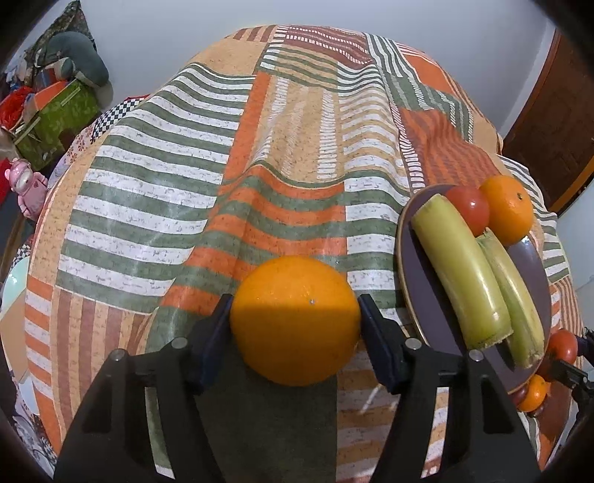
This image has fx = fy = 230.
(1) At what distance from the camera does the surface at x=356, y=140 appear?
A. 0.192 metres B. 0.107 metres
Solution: A
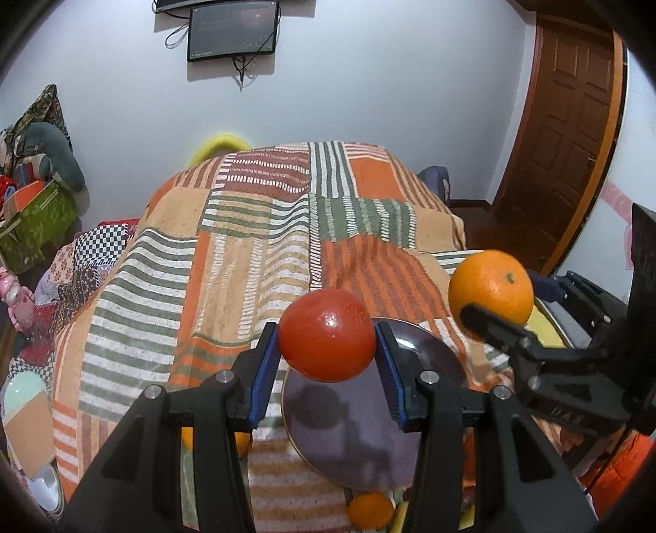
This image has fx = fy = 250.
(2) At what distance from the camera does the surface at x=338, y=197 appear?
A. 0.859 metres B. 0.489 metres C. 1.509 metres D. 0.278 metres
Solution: B
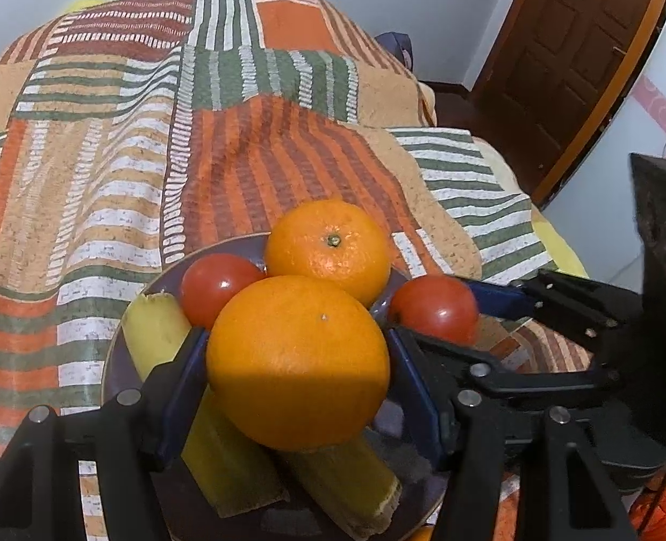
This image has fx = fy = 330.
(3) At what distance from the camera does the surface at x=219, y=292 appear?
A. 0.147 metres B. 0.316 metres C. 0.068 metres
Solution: A
